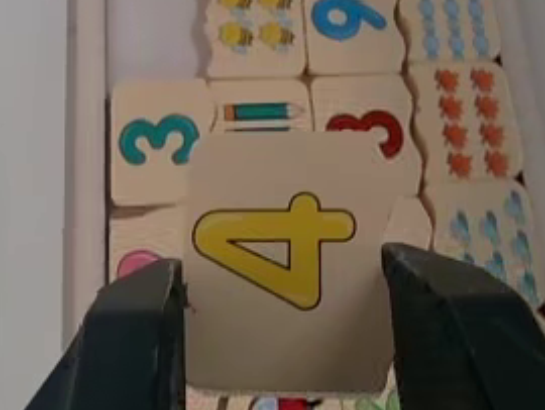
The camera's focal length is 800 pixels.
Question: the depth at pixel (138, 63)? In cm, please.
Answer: About 22.0 cm from the camera.

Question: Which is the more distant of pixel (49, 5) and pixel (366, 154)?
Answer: Pixel (49, 5) is further away.

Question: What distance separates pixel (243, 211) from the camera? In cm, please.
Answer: I'd say 10.3 cm.

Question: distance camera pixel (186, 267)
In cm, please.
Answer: Around 10.1 cm.

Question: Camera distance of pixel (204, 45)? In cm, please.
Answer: 22.3 cm, roughly.

